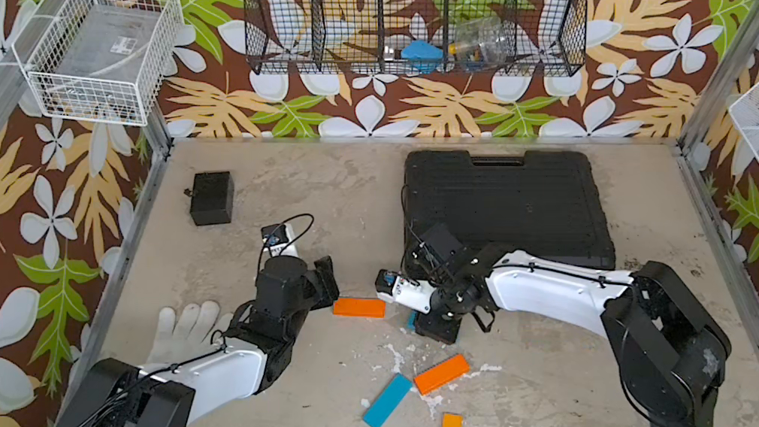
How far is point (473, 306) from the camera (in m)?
0.711
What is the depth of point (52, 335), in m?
0.883
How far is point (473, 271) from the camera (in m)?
0.703
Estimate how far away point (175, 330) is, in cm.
94.1
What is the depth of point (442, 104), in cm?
119.4
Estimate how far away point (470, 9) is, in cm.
97.9
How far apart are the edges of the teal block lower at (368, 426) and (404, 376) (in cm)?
9.2
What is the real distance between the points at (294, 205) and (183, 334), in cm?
32.2
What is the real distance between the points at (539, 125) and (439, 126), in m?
0.228
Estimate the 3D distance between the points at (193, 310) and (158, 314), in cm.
5.8
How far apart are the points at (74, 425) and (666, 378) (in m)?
0.516
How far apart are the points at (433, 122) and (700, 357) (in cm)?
81.1
